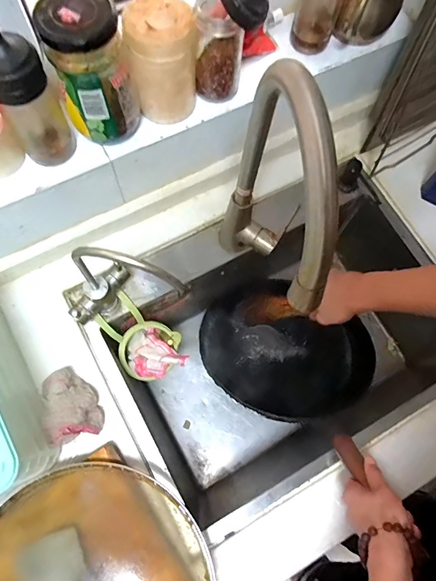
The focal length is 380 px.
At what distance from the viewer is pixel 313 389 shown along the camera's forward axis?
73.4 centimetres

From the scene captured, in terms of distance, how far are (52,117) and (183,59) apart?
18.0cm

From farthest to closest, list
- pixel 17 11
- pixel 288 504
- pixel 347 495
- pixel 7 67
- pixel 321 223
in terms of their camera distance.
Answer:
pixel 288 504
pixel 347 495
pixel 17 11
pixel 7 67
pixel 321 223

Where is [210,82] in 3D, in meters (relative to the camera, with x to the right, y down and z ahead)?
(-0.010, -0.280, 0.534)

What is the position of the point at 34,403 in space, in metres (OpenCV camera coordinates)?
(-0.262, 0.162, 0.541)

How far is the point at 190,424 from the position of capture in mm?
790

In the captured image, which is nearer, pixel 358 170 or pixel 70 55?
pixel 70 55

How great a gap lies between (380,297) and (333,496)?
0.31m

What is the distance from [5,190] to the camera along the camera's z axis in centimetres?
51.8

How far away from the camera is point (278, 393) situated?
2.362 ft

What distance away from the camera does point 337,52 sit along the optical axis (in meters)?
0.61

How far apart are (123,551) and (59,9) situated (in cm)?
62.3

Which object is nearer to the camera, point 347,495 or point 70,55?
point 70,55

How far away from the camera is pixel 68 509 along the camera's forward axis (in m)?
0.51

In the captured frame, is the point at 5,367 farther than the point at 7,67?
Yes

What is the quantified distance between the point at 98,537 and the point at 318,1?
792mm

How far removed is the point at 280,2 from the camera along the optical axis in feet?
2.24

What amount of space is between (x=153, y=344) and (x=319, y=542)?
396mm

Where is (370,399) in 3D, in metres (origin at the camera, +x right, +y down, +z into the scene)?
(0.286, 0.205, 0.713)

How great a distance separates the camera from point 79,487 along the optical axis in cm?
52.5

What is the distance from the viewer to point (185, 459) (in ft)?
2.50

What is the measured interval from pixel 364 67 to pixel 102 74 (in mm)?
486

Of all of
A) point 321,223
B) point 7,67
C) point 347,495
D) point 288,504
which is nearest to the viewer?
point 321,223
